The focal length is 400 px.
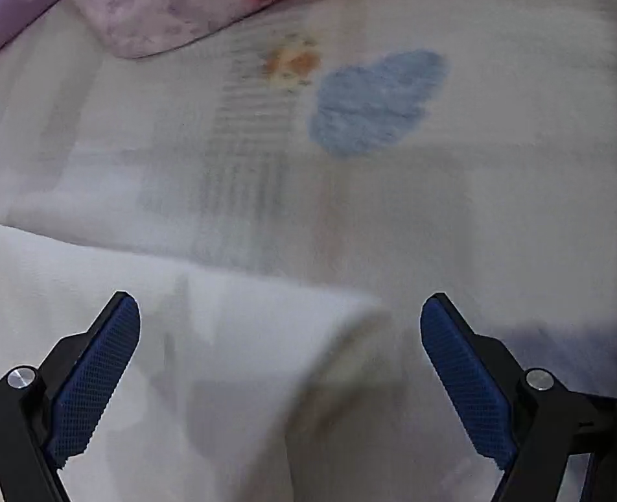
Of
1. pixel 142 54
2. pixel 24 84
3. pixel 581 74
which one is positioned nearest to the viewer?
pixel 581 74

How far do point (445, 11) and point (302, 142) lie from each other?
4.44 inches

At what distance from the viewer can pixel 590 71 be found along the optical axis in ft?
0.490

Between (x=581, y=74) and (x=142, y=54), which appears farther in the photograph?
(x=142, y=54)

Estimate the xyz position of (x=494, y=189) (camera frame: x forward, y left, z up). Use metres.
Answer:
(0.162, -0.082, 0.025)

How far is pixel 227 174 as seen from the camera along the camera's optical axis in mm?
227

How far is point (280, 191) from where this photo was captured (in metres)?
0.208

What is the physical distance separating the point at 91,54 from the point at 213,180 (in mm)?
268

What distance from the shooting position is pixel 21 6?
0.411 m

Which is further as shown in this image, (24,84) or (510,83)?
(24,84)

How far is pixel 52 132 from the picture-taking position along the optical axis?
340mm

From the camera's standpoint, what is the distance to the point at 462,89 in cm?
17.7

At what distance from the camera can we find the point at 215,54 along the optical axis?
254 millimetres

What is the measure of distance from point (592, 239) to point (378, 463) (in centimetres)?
12.9

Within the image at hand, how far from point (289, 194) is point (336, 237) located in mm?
36

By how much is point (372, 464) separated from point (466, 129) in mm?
155

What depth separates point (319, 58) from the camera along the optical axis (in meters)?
0.218

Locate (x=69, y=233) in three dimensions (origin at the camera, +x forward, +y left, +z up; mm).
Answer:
(275, 185, 8)

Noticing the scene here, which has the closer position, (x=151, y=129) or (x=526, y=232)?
(x=526, y=232)

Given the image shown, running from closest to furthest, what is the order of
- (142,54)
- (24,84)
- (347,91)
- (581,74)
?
(581,74)
(347,91)
(142,54)
(24,84)

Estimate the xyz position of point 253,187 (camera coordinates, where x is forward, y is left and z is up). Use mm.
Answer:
(217, 30, 34)

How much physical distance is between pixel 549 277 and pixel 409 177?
0.079 m

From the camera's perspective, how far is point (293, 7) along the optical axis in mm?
232
